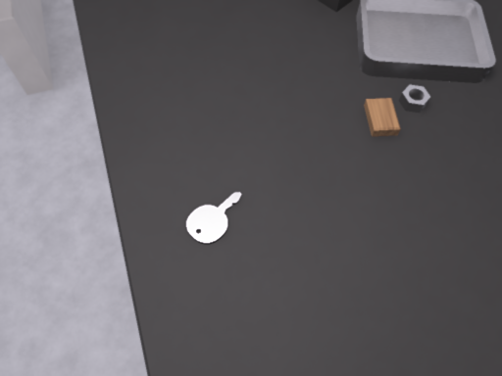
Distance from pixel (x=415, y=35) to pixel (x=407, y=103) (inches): 3.4
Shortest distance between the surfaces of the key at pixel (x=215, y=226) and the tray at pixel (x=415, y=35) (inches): 6.2
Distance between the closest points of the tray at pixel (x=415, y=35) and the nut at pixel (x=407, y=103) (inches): 0.6
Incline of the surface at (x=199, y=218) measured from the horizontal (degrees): 0
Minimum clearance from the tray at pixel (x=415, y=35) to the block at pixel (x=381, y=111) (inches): 1.2
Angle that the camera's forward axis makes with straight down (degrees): 30
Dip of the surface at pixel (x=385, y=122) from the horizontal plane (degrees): 1
